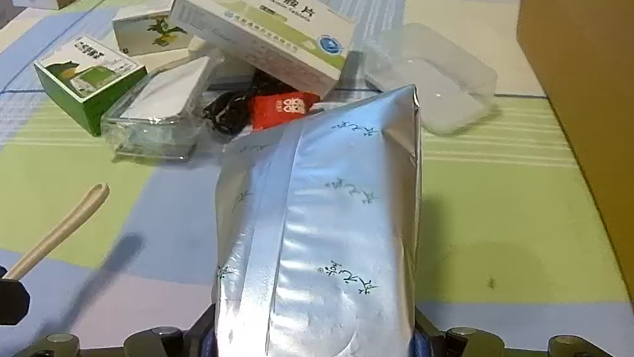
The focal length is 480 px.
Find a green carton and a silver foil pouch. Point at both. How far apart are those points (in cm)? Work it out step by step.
Green carton: at (82, 75), depth ≈ 32.0 cm
Silver foil pouch: at (318, 195), depth ≈ 13.5 cm
Gap in the image plane ≈ 19.5 cm
Depth gap = 32.0 − 13.5 = 18.5 cm
Total distance = √(gap in the image plane² + depth gap²) = √(19.5² + 18.5²) = 26.9 cm
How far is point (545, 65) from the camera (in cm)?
30.8
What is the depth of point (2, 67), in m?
0.422
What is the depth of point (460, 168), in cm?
26.4
